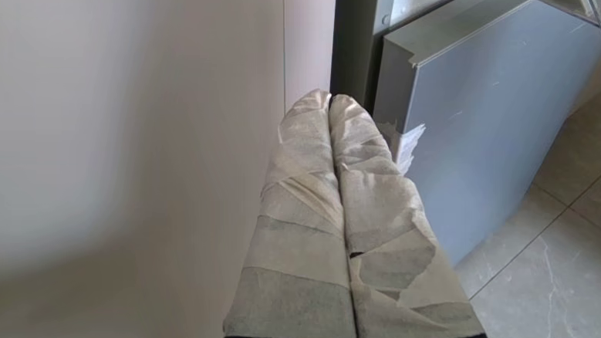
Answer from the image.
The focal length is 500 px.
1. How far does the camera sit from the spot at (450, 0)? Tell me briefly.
The spot at (450, 0) sits about 59.0 centimetres away.
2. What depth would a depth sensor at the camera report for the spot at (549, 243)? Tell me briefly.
Roughly 133.1 centimetres.
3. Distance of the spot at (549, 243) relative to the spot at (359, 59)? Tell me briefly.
My estimate is 101.3 centimetres.
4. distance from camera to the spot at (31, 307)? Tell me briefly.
That's 46.1 centimetres.
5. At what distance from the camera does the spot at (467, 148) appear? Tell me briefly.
Somewhere near 75.8 centimetres.
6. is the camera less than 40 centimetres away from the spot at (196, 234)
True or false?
false
